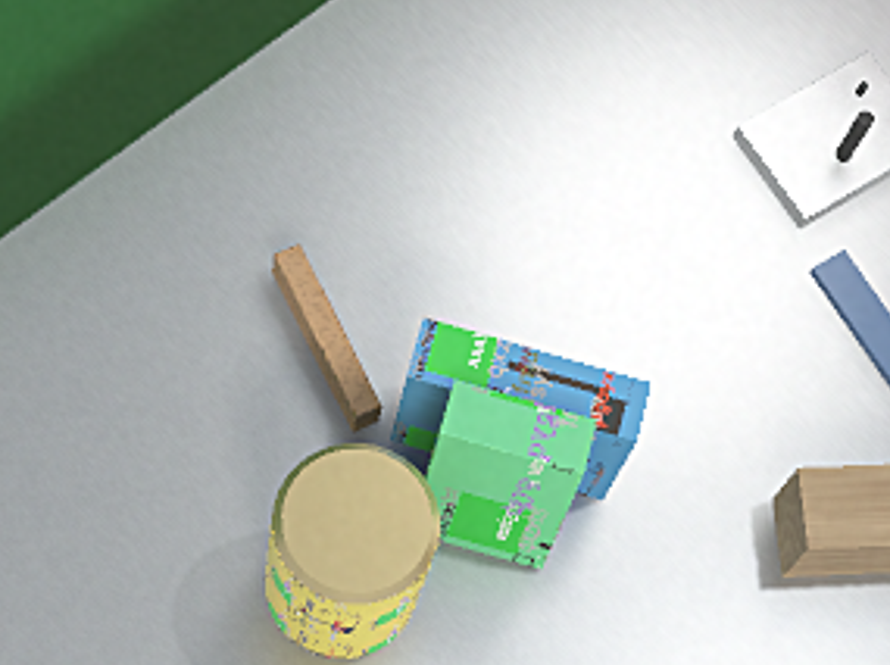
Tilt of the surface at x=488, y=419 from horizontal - 10 deg
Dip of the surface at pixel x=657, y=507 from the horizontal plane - 0 deg
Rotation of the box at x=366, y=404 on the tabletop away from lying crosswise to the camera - 64 deg
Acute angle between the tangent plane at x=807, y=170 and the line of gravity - 90 deg
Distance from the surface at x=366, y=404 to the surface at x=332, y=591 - 0.147 meters
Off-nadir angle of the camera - 23 deg
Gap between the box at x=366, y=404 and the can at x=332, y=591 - 0.041 meters
